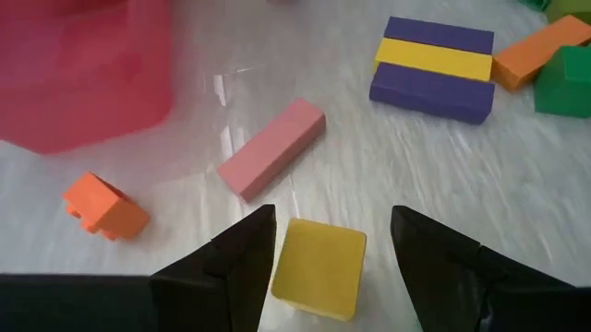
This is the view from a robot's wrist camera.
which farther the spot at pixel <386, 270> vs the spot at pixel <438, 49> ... The spot at pixel <438, 49>.
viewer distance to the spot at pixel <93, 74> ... 17.2 cm.
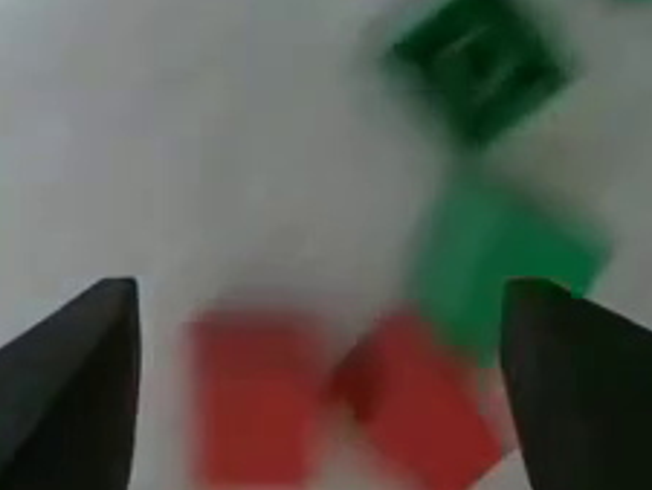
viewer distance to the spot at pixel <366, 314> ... 24.2 cm.
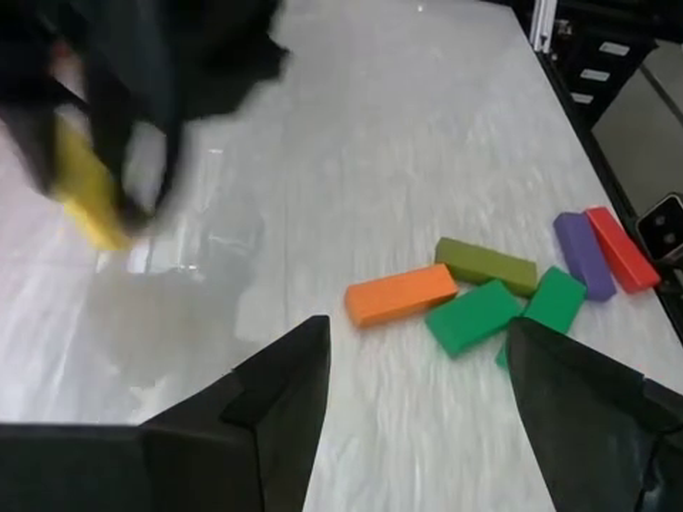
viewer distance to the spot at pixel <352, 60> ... 46.9 cm.
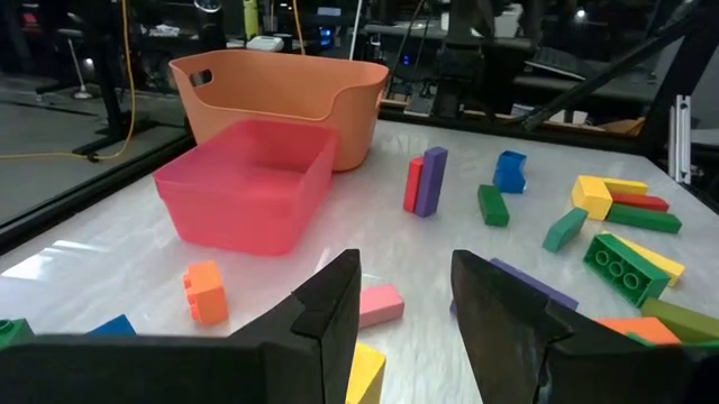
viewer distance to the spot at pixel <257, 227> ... 31.1 cm.
